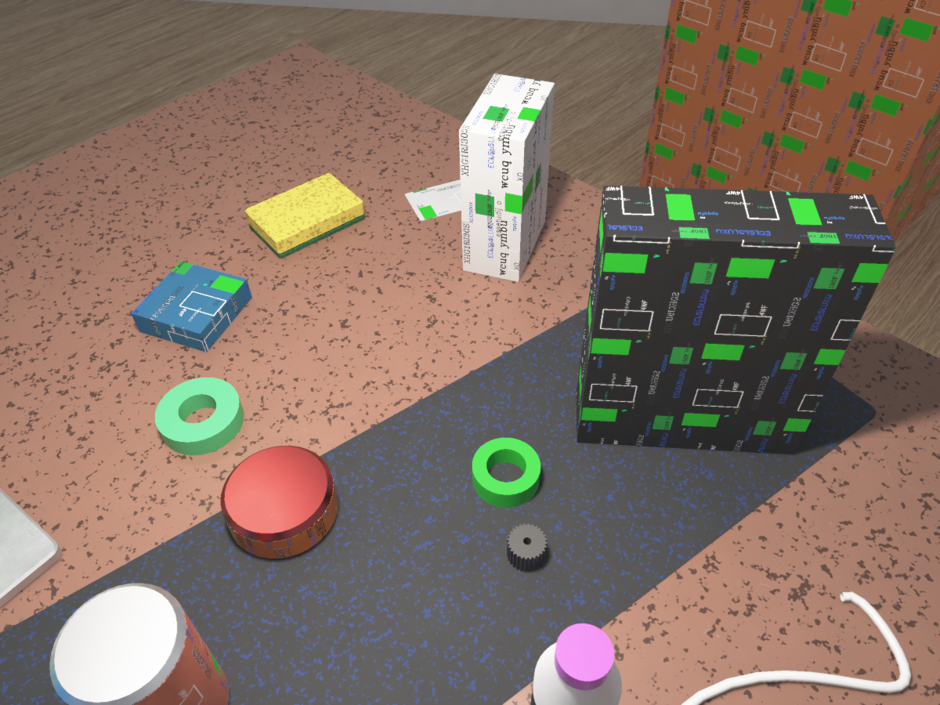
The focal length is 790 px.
Q1. Please estimate how far the spot at 351,181 lies from the spot at 315,533.
(a) 474 mm
(b) 1428 mm
(c) 823 mm
A1. (a)

Q2. For this image, is the camera closer to the card at 435,200 or not, when compared with the spot at 315,533?
(a) Yes
(b) No
A2. (b)

Q3. What's the z-distance of the can at 280,501 from the camera?
(a) 354 mm
(b) 589 mm
A3. (b)

Q4. Based on this photo, what's the distance between the can at 280,501 and the card at 435,200?
(a) 212 mm
(b) 52 mm
(c) 429 mm
(d) 105 mm
A4. (c)

Q5. Less than 1000 mm from the camera: is that where the spot at 46,482 is?
(a) No
(b) Yes
A5. (b)

Q6. Guess how far the spot at 294,665 is from the lens.
(a) 1181 mm
(b) 541 mm
A6. (b)

Q7. quick q: the spot at 255,17 under 1000 mm from the cam?
(a) No
(b) Yes
A7. (a)

Q8. the depth at the spot at 906,671?
(a) 346 mm
(b) 526 mm
A8. (b)

